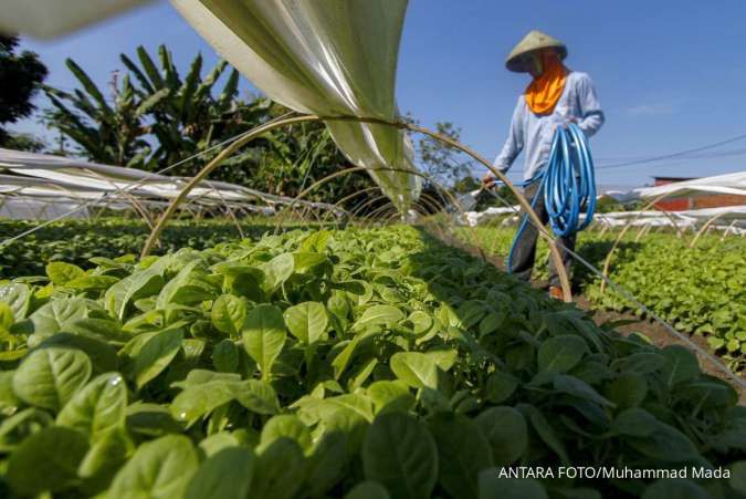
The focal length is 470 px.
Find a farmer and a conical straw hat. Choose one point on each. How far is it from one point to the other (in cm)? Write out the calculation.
Farmer: pixel (539, 131), depth ≈ 298.3 cm
Conical straw hat: pixel (531, 47), depth ≈ 296.5 cm
Difference across the image ≈ 53.1 cm
Depth difference = 298.3 - 296.5 = 1.8 cm
Straight-line distance = sqrt(difference across the image^2 + depth difference^2) = sqrt(53.1^2 + 1.8^2) = 53.1 cm
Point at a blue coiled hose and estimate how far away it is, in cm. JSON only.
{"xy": [564, 185], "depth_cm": 238.1}
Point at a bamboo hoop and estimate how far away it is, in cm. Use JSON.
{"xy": [382, 122], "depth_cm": 142.7}
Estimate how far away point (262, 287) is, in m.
1.010
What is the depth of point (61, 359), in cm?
75.3
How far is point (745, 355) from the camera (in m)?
2.414
